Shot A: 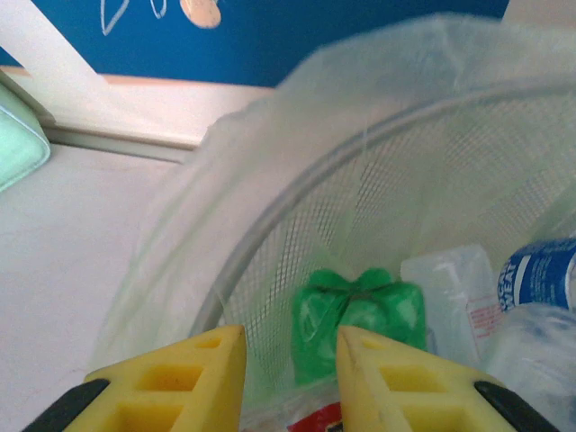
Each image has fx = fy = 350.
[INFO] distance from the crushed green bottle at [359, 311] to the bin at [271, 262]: 53 millimetres
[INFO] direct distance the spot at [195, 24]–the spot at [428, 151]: 261 millimetres
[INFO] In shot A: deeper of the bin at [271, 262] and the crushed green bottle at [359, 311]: the crushed green bottle
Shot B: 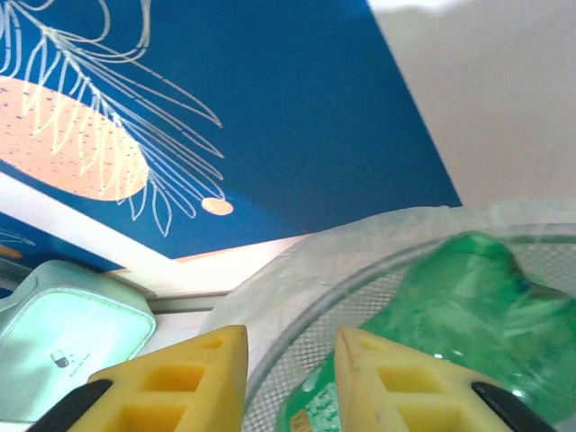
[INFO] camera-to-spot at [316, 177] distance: 310 millimetres
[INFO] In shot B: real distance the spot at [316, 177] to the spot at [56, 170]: 271 millimetres
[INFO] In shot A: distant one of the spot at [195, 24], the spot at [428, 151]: the spot at [195, 24]
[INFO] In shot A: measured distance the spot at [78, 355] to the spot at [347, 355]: 456 millimetres
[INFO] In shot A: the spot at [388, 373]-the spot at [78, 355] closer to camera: the spot at [388, 373]
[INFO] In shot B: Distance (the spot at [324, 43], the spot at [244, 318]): 154 millimetres
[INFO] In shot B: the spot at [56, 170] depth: 365 millimetres
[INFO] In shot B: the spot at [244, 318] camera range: 154 millimetres
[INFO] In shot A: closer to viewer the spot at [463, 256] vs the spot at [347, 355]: the spot at [347, 355]
